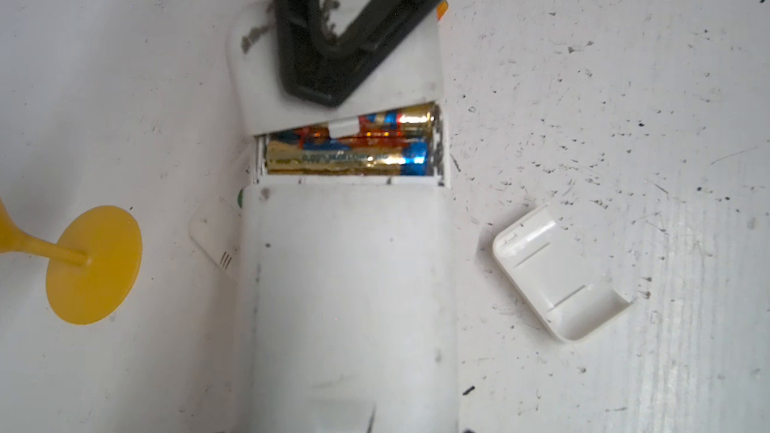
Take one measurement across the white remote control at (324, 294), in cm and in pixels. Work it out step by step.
True size ~ 5.2 cm
Edges: (238, 294), (453, 295)
Size in the image = sqrt((453 - 238)**2 + (295 - 294)**2) = 215 px
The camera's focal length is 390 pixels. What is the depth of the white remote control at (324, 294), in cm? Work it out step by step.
Distance from the camera = focal length * true size / size in the image = 390 * 5.2 / 215 = 9.4 cm
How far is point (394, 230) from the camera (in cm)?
9.4
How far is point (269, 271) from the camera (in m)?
0.09
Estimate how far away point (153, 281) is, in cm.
24.3
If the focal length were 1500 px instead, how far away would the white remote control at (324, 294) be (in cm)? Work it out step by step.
Distance from the camera = focal length * true size / size in the image = 1500 * 5.2 / 215 = 36.3 cm
